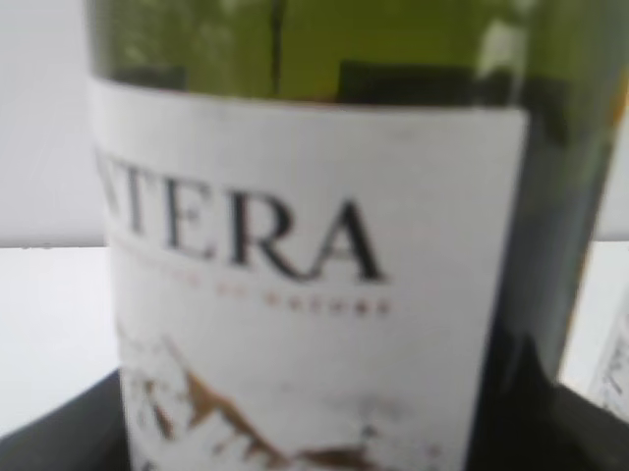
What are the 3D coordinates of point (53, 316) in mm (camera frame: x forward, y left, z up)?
(207, 112, -40)

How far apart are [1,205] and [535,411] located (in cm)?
28.1

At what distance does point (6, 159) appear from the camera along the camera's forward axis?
0.255 metres

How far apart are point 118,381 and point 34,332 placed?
13.9cm

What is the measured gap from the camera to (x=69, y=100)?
0.249 m

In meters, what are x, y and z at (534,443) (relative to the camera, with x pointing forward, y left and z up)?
(0.074, -0.033, -0.034)

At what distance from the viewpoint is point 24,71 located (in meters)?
0.237

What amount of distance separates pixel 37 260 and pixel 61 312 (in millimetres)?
46

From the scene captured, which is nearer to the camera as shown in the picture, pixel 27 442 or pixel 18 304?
pixel 27 442

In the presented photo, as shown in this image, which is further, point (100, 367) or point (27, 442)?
point (100, 367)

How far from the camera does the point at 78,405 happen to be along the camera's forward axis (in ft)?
0.253

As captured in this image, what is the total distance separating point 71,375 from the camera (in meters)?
0.183

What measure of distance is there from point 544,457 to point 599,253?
30.8 centimetres

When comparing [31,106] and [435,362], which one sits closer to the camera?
[435,362]

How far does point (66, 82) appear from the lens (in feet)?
0.803

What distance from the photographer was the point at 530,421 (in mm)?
77

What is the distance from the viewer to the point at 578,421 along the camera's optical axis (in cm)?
7.4
